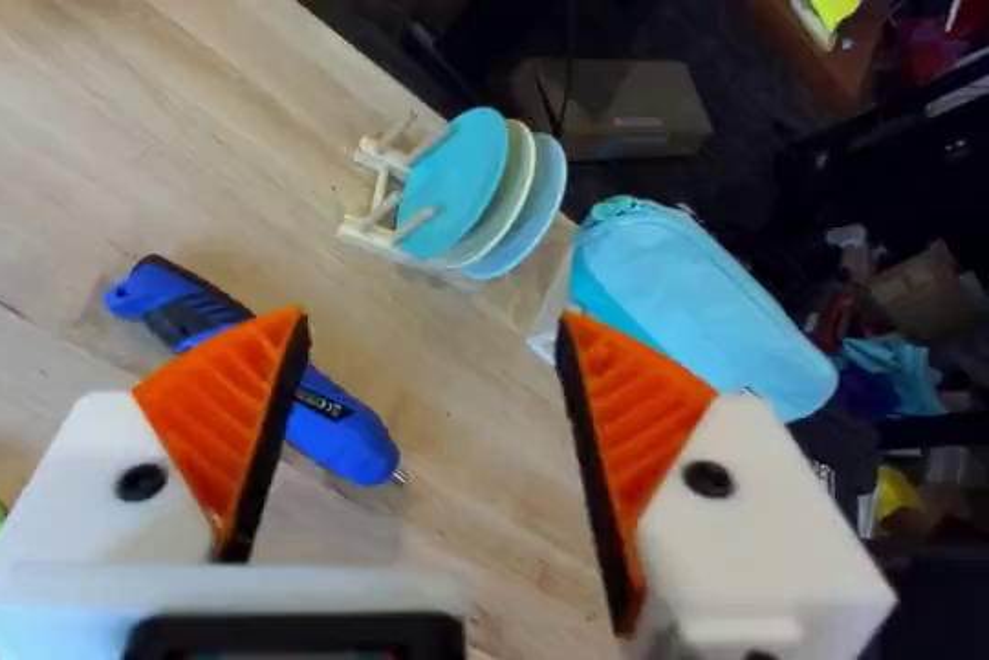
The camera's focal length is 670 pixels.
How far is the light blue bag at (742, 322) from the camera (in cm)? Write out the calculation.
Physical size ≈ 21.9 cm
Edges: (575, 232), (838, 374)
Apparent size = sqrt((838 - 575)^2 + (374 - 232)^2) = 299 px
Depth = focal length * physical size / apparent size = 670 * 21.9 / 299 = 49.1 cm
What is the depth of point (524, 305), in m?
0.56
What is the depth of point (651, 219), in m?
0.46
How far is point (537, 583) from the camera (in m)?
0.50
